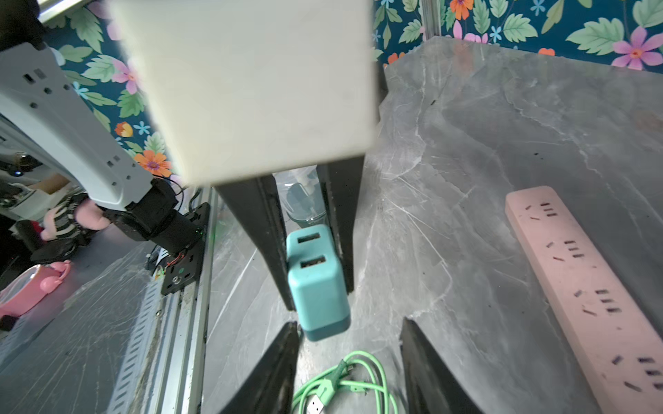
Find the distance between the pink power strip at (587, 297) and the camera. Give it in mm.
Approx. 183 mm.
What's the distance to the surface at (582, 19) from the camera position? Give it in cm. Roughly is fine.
Approx. 37 cm.
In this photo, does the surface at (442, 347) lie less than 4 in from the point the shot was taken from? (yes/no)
No.
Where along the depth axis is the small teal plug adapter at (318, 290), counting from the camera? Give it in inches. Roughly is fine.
Approx. 4 in.
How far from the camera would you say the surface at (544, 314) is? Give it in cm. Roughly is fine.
Approx. 21 cm.
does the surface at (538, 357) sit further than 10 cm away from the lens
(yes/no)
Yes.
